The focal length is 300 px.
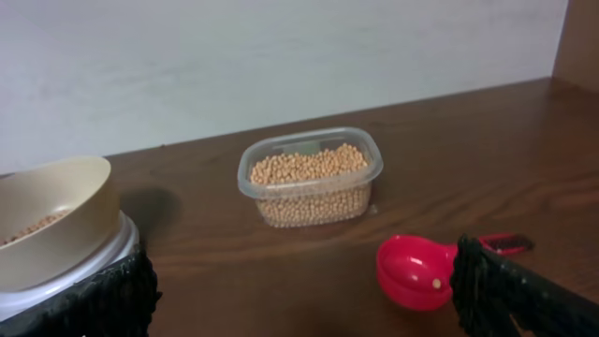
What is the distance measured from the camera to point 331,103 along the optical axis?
23.85 inches

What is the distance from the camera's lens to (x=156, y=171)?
1.743 feet

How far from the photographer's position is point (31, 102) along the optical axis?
1.810 ft

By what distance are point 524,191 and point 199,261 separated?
378 mm

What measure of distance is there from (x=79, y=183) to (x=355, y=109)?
0.479 m

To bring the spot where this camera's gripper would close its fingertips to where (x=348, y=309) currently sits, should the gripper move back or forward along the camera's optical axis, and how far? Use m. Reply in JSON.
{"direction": "forward", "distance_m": 0.164}

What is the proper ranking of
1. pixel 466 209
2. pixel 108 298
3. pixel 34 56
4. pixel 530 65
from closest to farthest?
1. pixel 108 298
2. pixel 466 209
3. pixel 34 56
4. pixel 530 65

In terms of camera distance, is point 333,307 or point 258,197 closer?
point 333,307

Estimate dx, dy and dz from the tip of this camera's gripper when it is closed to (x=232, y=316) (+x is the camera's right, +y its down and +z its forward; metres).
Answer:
(-0.057, 0.100, 0.176)

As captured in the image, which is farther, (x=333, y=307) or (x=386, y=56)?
(x=386, y=56)

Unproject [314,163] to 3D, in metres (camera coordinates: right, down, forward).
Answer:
(0.023, -0.004, 0.384)

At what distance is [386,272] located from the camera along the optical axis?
0.898 feet

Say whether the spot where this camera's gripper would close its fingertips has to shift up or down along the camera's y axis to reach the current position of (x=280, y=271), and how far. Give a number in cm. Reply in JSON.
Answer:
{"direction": "down", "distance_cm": 7.0}

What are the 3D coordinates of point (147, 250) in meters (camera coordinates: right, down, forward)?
(-0.179, 0.100, 0.362)

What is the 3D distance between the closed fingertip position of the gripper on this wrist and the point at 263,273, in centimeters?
22.6

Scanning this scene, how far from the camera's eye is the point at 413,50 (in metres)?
0.568

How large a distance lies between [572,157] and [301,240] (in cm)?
36.3

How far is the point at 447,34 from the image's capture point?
558mm

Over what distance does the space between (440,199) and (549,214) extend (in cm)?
10.4

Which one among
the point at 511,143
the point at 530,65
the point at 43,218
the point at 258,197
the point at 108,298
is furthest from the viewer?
the point at 530,65

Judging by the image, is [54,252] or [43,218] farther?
[43,218]

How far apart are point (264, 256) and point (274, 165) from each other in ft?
0.369

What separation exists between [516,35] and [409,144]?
1.108 feet

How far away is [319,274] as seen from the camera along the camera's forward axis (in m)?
0.294

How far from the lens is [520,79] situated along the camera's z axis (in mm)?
619

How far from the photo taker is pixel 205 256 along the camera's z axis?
33.8cm

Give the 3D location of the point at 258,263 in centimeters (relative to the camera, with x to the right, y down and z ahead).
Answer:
(-4.0, 10.1, 31.7)
